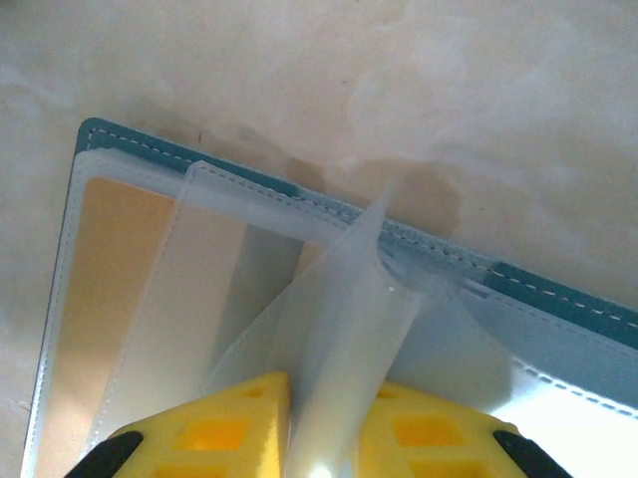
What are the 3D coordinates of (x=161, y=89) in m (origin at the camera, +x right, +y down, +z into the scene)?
(-0.039, -0.039, 0.097)

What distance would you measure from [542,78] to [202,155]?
7.5 cm

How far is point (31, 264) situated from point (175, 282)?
6.3 centimetres

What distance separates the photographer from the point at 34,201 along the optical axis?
0.374ft

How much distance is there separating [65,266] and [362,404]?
78 millimetres

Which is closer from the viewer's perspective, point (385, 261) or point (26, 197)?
point (385, 261)

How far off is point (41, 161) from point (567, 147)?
133 millimetres

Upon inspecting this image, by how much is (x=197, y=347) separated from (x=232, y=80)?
63 mm

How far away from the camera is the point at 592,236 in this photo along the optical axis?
0.248 feet

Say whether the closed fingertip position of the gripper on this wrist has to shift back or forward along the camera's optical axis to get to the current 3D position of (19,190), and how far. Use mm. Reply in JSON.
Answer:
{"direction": "forward", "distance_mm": 22}

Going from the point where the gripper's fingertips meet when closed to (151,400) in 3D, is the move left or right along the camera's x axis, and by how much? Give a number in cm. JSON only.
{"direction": "left", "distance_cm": 4.2}

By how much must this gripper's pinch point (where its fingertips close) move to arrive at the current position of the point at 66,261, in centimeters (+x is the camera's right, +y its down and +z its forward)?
(-6.2, -3.1, 0.2)

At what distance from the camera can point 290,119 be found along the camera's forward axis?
8.9 centimetres

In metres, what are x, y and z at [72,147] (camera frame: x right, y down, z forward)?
(-0.068, -0.026, 0.108)

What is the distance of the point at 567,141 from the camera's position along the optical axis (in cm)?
7.5

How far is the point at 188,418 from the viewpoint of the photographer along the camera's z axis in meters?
0.069

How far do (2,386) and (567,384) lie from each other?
6.44 inches

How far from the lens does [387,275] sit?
74 mm

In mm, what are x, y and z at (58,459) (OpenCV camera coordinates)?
(-77, 64, 114)

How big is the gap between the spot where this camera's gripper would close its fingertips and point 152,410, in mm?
43

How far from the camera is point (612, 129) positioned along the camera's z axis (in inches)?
2.85

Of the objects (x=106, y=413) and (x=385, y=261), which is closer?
(x=385, y=261)

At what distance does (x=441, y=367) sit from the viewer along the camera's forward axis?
76 mm

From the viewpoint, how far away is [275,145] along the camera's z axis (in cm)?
9.1
